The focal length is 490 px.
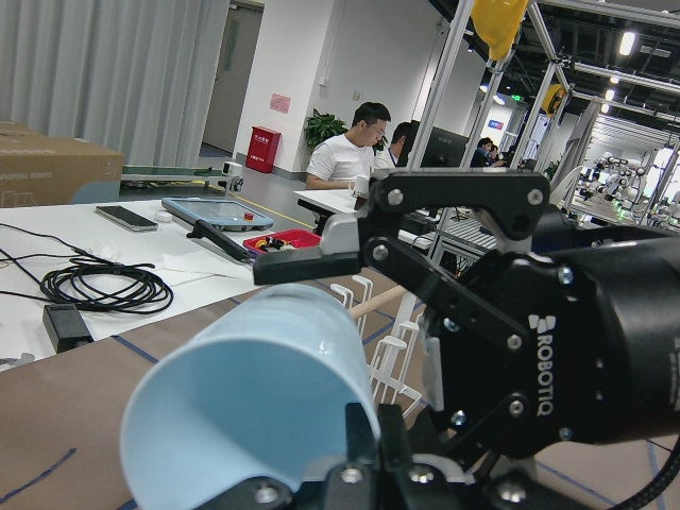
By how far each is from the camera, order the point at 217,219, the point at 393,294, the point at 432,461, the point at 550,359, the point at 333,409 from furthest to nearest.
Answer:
the point at 217,219 > the point at 393,294 > the point at 333,409 > the point at 550,359 > the point at 432,461

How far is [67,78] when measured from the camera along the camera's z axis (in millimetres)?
3461

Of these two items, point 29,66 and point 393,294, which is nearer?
point 393,294

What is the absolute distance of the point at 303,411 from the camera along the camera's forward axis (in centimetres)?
20.2

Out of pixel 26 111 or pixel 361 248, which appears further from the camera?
pixel 26 111

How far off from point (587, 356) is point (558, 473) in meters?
0.598

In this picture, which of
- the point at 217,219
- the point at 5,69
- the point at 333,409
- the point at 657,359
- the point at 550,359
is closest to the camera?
the point at 657,359

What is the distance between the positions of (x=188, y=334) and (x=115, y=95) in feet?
12.028

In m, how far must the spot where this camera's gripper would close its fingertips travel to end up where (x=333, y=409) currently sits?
0.044

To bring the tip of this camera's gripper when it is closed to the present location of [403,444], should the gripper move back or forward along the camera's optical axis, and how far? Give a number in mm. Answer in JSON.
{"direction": "back", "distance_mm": 30}

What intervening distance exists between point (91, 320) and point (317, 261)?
0.790 m

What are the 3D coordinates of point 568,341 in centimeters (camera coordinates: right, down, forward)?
(8.1, 3.0, 17.7)

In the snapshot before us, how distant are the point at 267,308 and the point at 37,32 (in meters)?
3.909

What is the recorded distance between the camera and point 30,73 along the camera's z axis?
325.7 cm

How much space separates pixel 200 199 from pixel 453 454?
1.527 m

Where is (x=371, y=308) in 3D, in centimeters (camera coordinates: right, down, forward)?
(3.3, 6.0, 57.0)

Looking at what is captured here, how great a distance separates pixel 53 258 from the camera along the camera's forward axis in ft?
3.279

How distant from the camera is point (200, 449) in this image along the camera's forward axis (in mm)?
171

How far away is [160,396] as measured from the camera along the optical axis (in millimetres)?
160

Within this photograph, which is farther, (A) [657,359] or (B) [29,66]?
(B) [29,66]

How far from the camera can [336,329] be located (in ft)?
0.557

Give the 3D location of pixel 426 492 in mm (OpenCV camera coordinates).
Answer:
(18, 51, 107)

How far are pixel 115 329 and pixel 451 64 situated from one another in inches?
40.40

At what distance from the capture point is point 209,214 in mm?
1464

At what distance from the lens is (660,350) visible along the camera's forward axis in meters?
0.160

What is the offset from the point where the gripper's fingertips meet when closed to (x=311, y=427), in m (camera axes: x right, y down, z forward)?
(-0.025, 0.011, 0.036)

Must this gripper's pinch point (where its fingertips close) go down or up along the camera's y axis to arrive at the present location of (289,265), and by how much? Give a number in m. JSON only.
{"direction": "up", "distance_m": 0.055}
